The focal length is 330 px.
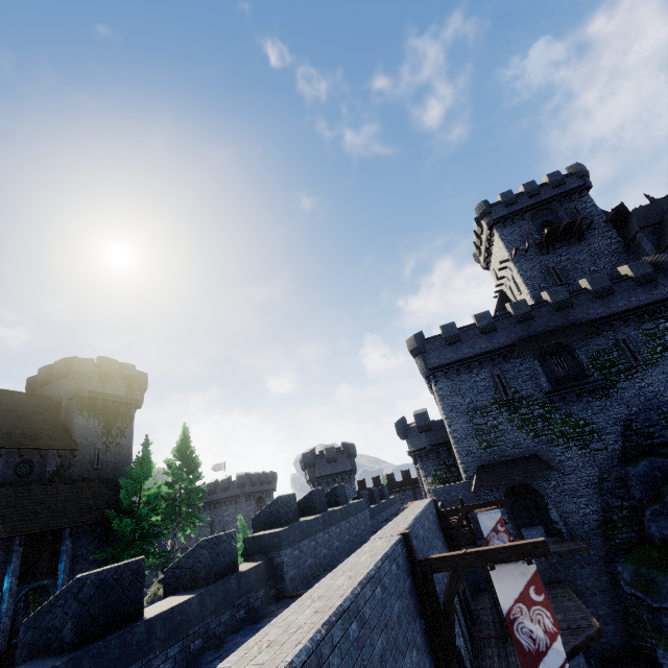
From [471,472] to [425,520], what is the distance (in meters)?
15.2

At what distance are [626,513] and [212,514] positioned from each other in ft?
172

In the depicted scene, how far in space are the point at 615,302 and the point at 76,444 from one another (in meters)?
46.1

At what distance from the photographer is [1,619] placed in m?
19.1

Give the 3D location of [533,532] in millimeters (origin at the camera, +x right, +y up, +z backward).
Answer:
(15774, -15692, -26359)

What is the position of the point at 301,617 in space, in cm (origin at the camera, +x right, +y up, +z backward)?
(-44, -379, -447)

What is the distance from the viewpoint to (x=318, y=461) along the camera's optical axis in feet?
138

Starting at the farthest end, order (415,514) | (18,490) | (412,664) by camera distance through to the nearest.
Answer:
(18,490), (415,514), (412,664)

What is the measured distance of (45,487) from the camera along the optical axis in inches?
965

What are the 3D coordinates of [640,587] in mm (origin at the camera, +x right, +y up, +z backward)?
(16552, -13676, -18047)

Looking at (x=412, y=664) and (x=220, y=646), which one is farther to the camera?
(x=220, y=646)

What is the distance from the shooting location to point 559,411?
25.6 m

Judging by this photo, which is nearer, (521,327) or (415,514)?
(415,514)

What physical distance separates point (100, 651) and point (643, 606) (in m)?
28.6

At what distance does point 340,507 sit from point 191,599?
29.8 feet

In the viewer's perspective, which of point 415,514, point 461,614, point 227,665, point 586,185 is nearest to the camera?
point 227,665

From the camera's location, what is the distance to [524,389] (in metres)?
27.0

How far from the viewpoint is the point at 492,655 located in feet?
51.8

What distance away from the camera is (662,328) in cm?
2516

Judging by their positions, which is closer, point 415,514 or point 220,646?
point 220,646

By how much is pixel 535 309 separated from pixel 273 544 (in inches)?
1086

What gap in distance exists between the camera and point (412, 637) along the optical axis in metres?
6.99

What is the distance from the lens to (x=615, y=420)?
79.7 ft
